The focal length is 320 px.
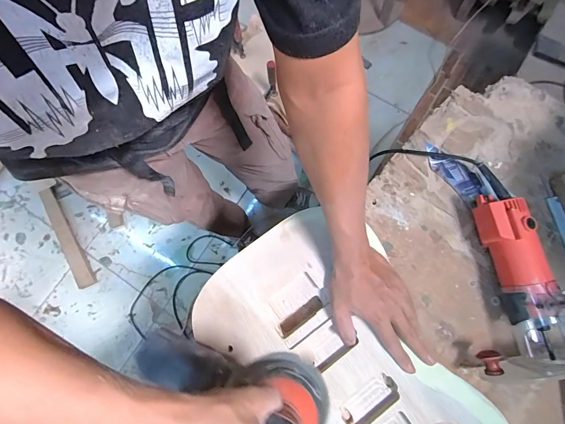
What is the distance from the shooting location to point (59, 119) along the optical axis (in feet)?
0.899

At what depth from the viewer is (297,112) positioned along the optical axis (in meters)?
0.301

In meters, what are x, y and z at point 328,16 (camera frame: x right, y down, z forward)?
(0.033, -0.137, 0.224)

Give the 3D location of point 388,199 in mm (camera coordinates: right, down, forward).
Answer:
(181, -21, 538)

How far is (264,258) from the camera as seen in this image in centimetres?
48.8

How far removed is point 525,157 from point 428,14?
1.244 meters

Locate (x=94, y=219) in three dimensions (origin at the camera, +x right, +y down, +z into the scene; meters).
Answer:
(-0.748, 0.029, 1.297)

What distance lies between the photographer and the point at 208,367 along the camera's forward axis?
1.315 feet

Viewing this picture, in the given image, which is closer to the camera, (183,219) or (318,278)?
(318,278)

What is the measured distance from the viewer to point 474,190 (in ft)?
1.749

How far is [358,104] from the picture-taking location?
28.8 centimetres

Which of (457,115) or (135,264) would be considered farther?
(135,264)

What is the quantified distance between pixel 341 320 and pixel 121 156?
38.0 centimetres

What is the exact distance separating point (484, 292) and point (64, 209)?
1427 millimetres

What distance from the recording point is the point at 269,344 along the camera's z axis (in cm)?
44.4

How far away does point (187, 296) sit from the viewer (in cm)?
121.9

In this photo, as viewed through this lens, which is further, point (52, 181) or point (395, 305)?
point (52, 181)

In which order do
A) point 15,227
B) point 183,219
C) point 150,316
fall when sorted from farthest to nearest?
point 15,227 → point 150,316 → point 183,219

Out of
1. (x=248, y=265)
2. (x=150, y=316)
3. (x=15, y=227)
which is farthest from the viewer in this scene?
(x=15, y=227)

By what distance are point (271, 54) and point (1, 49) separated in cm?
95.2

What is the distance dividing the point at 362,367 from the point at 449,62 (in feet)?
4.555

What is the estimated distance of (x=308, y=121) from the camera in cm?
30.2

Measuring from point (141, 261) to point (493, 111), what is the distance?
4.010 feet
